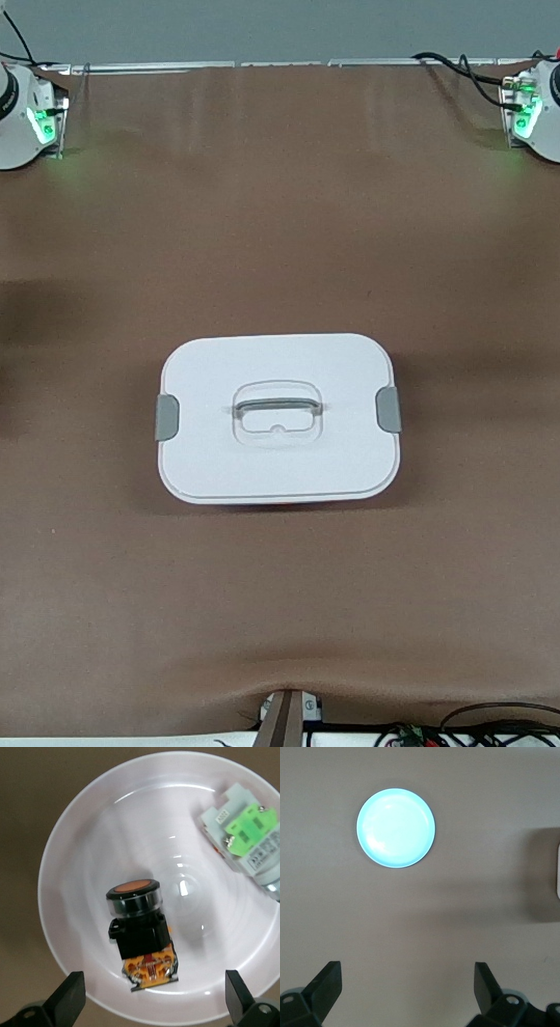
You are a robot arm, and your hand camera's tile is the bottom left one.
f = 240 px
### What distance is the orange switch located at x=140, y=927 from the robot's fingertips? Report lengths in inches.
1.6 in in a straight line.

